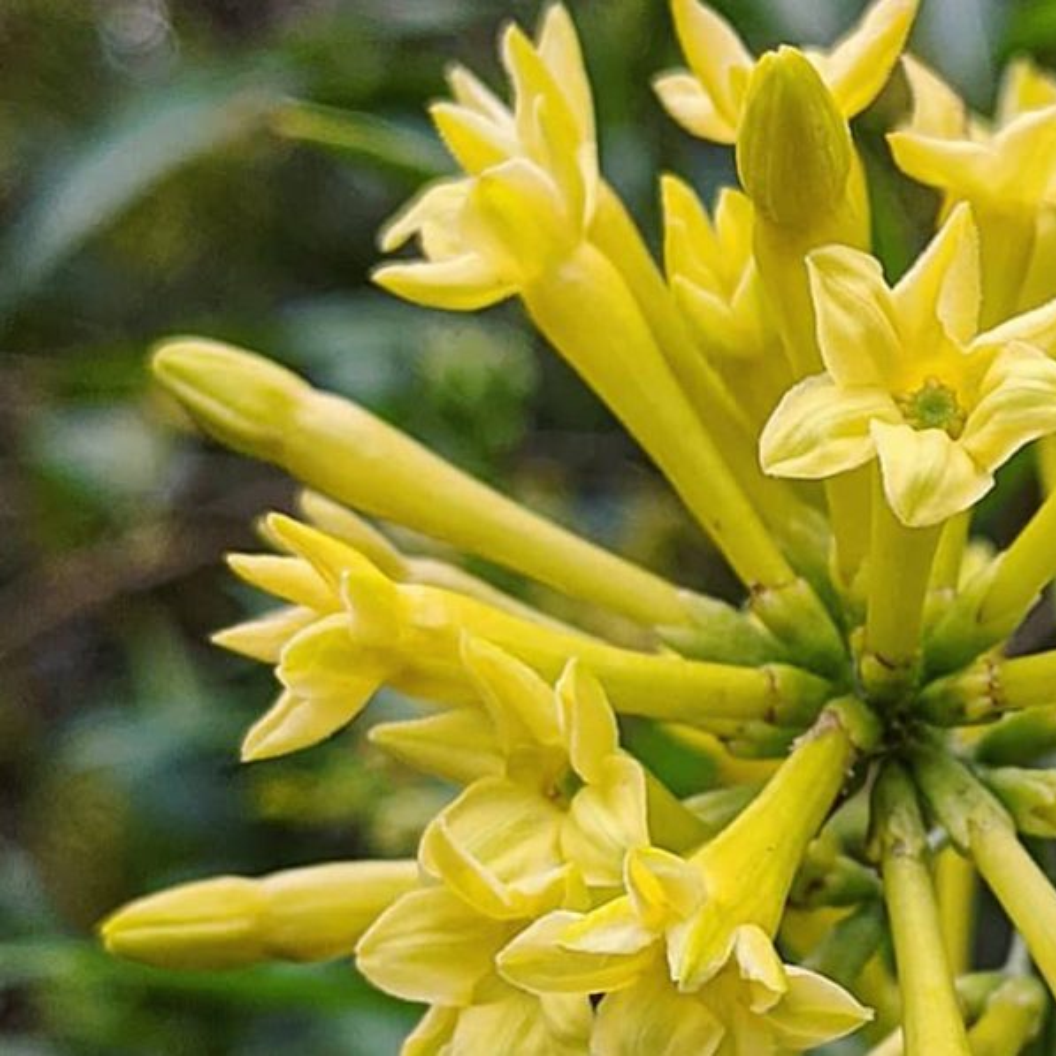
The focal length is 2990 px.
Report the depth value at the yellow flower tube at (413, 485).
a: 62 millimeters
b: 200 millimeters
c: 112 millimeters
c: 112 millimeters
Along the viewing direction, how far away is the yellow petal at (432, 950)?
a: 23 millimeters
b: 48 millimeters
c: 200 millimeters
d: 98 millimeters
d: 98 millimeters
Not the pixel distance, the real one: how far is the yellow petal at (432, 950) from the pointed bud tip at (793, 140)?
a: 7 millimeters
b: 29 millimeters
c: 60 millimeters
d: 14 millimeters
b: 29 millimeters
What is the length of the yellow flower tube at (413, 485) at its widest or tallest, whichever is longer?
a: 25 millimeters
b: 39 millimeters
a: 25 millimeters
